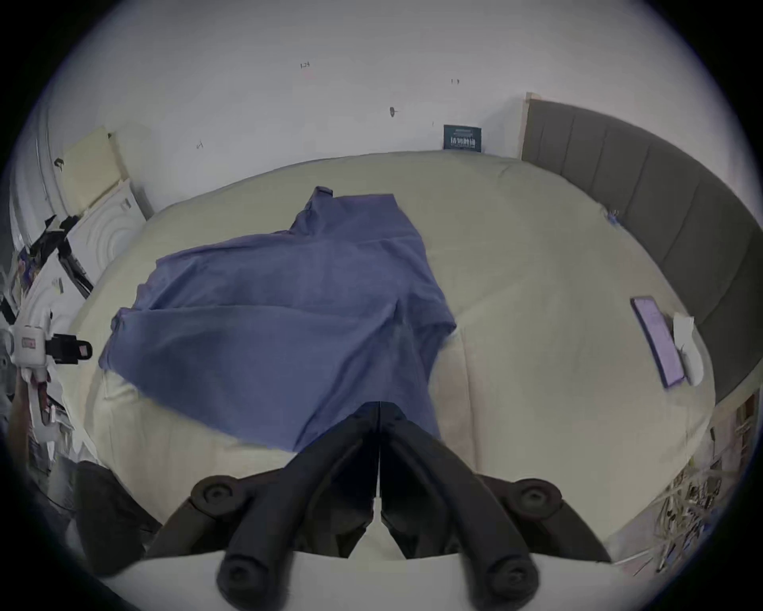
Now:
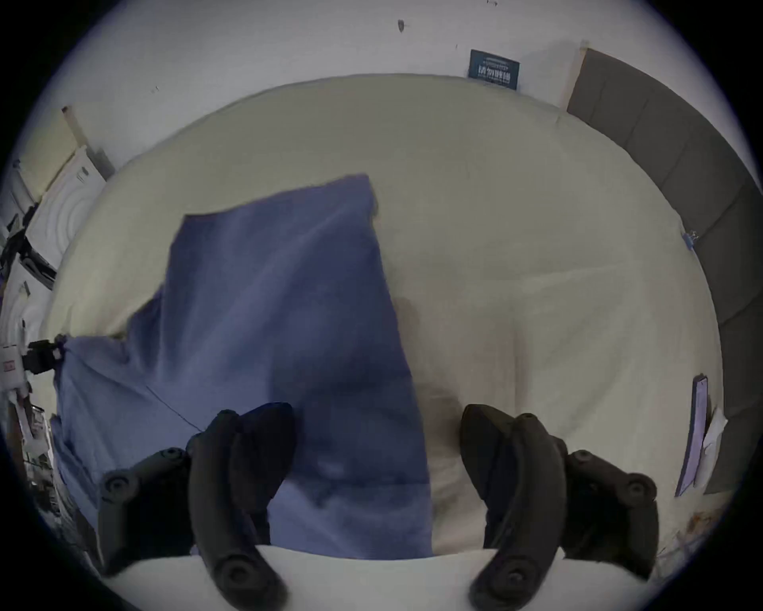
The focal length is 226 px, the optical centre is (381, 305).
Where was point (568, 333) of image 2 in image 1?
[479, 260]
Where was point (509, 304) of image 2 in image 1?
[446, 252]
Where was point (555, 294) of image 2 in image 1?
[471, 248]
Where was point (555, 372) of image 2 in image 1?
[472, 271]
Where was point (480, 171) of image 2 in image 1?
[437, 209]
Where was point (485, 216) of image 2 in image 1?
[437, 226]
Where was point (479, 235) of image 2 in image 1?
[433, 233]
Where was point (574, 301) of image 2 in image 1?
[483, 250]
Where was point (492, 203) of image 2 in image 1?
[441, 221]
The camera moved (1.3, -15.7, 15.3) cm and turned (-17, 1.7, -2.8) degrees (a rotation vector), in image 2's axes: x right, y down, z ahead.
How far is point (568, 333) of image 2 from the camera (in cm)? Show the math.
In image 1: (479, 260)
Lens distortion: too large to triangulate
Estimated depth ≈ 11.1 cm
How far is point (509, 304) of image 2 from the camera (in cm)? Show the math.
In image 1: (446, 252)
Lens distortion: too large to triangulate
Estimated depth ≈ 12.1 cm
